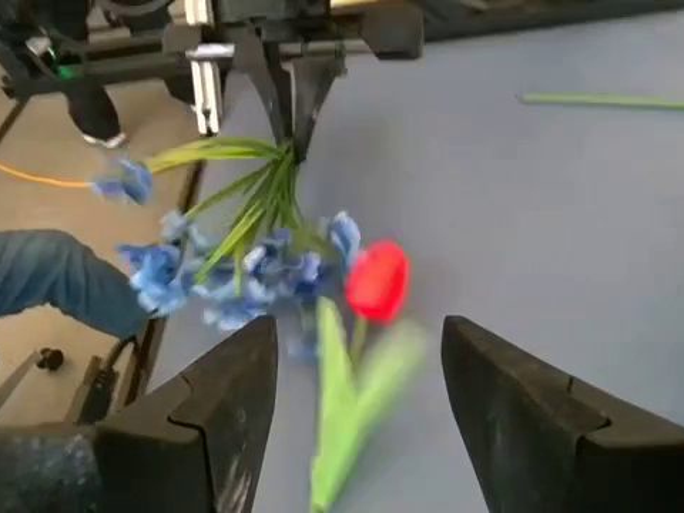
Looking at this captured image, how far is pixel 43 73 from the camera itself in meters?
0.496

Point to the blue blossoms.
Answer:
(241,264)

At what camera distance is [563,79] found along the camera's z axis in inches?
16.19

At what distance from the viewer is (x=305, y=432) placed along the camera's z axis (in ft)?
0.817

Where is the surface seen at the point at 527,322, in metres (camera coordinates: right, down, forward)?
(0.109, 0.039, 0.275)

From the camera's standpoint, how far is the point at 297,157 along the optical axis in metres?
0.340

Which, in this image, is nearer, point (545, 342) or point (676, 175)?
point (545, 342)

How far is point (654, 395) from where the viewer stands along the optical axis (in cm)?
24.1

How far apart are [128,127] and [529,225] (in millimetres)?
1859

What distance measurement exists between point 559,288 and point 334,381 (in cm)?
14.9

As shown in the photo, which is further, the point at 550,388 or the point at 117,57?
the point at 117,57

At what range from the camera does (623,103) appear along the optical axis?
0.379 meters

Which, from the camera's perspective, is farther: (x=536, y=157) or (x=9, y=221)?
(x=9, y=221)

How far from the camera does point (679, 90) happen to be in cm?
38.0

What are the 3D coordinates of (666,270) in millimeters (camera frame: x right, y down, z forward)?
(194, 8, 283)

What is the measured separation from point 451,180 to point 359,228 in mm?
82

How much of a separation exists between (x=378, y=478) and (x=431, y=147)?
0.256 m

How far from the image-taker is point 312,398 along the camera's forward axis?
0.261 metres
